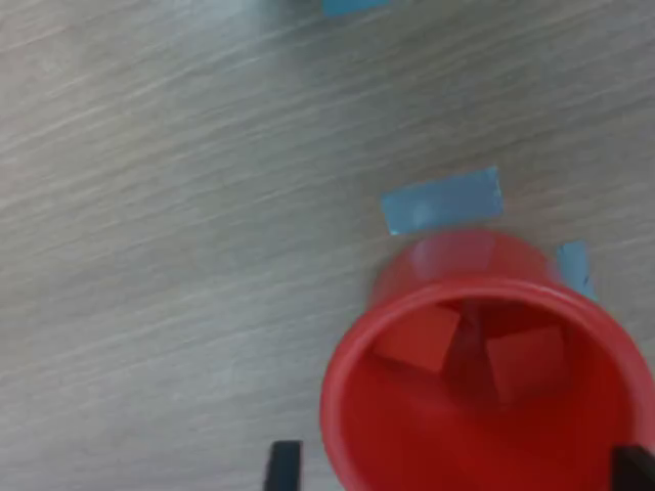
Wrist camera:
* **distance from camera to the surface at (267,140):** 9 inches
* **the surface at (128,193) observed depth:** 10 inches
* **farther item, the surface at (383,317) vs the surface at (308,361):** The surface at (308,361)
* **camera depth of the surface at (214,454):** 11 inches
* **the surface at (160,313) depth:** 11 inches
